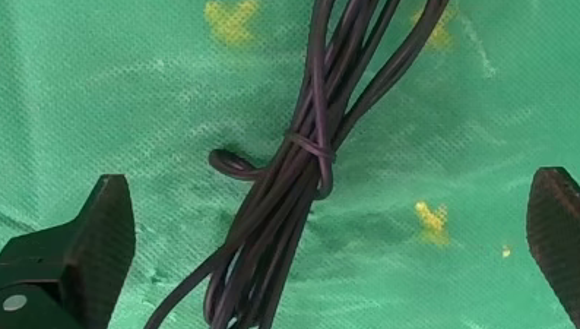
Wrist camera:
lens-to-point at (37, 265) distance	4.4 in
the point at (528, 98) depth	7.2 in
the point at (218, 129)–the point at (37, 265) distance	2.8 in
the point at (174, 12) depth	6.5 in
